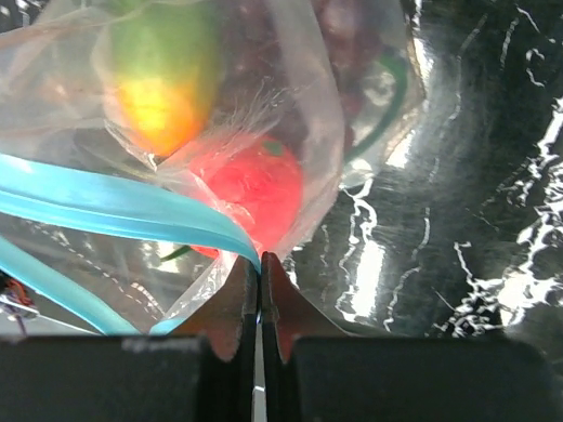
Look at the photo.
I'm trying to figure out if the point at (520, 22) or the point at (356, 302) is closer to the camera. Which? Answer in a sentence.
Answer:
Measured from the camera, the closer of the point at (520, 22) and the point at (356, 302) is the point at (520, 22).
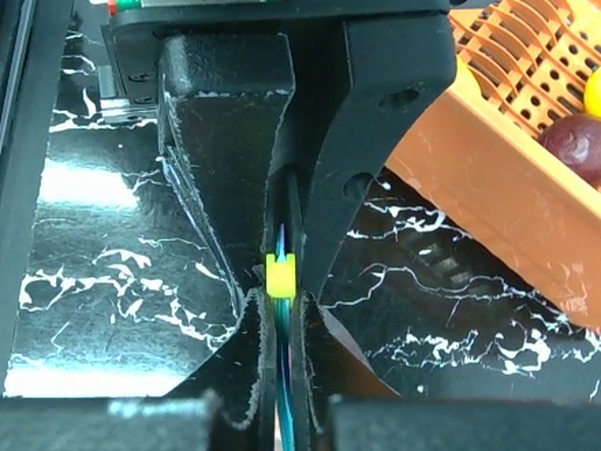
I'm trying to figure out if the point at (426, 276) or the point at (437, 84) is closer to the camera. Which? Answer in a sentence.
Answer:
Measured from the camera, the closer of the point at (426, 276) and the point at (437, 84) is the point at (437, 84).
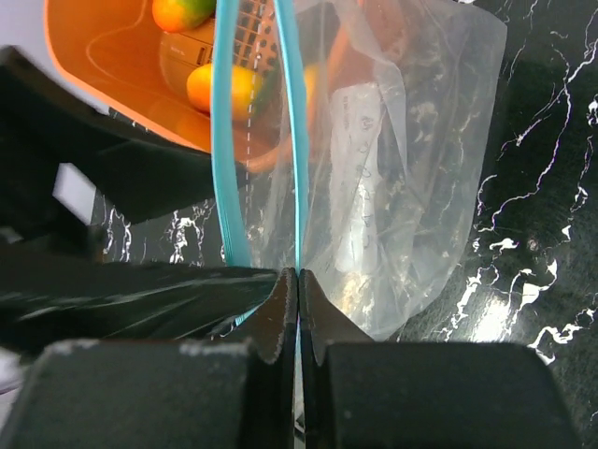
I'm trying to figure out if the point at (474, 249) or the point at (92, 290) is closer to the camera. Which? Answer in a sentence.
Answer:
Measured from the camera, the closer of the point at (474, 249) and the point at (92, 290) is the point at (92, 290).
